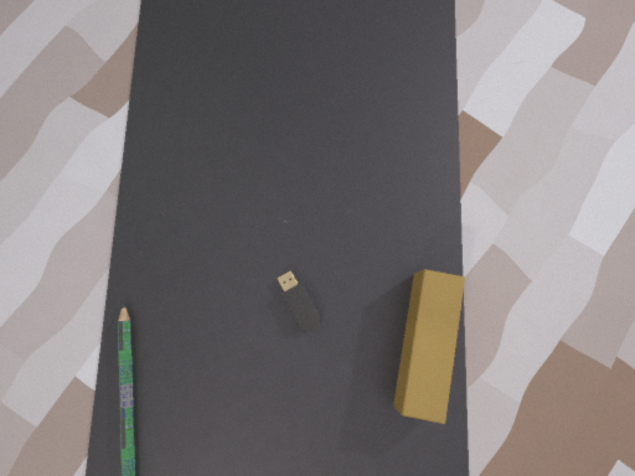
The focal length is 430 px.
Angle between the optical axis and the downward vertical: 10°
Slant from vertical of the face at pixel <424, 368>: 90°
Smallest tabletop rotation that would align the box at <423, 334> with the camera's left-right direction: 79°
